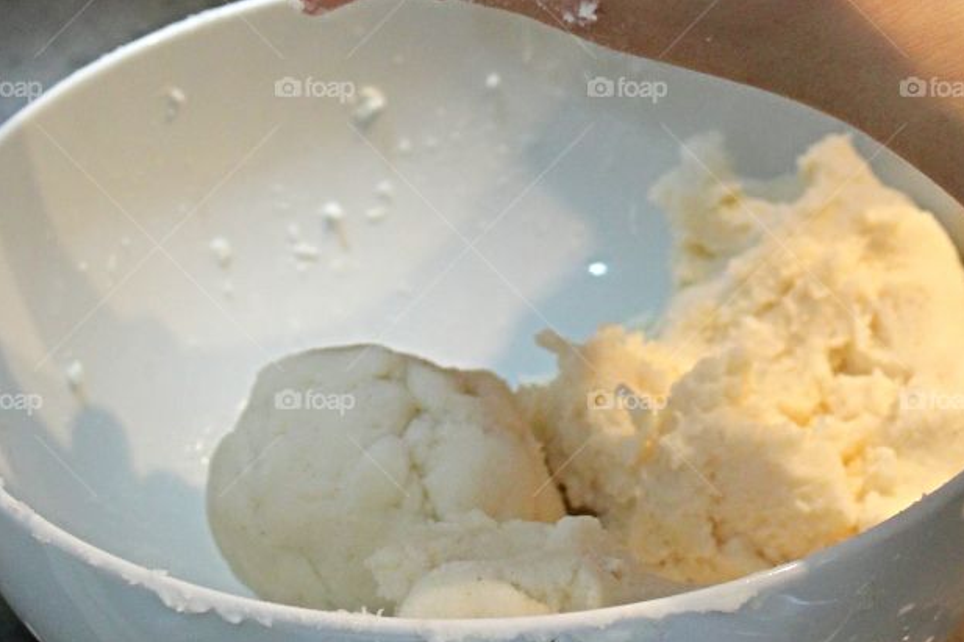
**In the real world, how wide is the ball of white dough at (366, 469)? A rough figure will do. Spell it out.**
Sixty-four millimetres.

